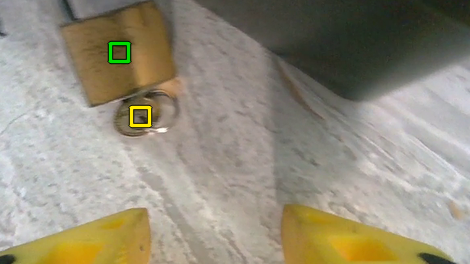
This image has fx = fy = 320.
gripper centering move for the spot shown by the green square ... 1.1 inches to the left and 1.8 inches up
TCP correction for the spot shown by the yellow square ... 1.0 inches to the left and 0.8 inches up
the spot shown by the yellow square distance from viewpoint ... 4.4 inches
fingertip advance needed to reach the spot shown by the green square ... 0.8 inches
